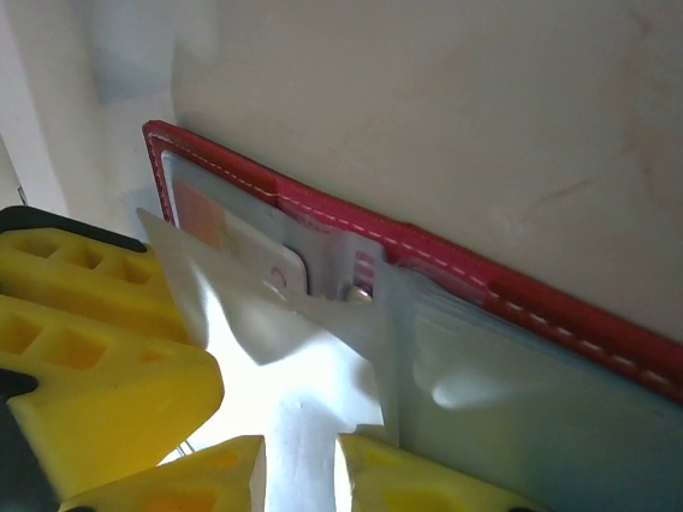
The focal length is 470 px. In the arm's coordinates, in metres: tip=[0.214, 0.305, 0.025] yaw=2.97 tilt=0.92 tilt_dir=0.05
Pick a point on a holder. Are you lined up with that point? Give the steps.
Holder: pixel (456, 259)
Spot straight below the gripper: (335, 435)
Gap right in the image ≈ 0.015 m
Gap up in the image ≈ 0.050 m
Image right, in the arm's axes = (cos(yaw), sin(yaw)) = (cos(2.97), sin(2.97)) = (-0.985, 0.171)
Image up, in the arm's axes = (-sin(yaw), cos(yaw)) = (-0.171, -0.985)
Move = gap right × image right + gap up × image up = 0.015 × (-0.985, 0.171) + 0.050 × (-0.171, -0.985) = (-0.023, -0.047) m
Target = tip + move = (0.214, 0.305) + (-0.023, -0.047) = (0.191, 0.258) m
Distance to move = √((-0.023)² + (-0.047)²) = 0.052 m
Lined up (within 0.02 m)? 0.052 ≥ 0.02, so no
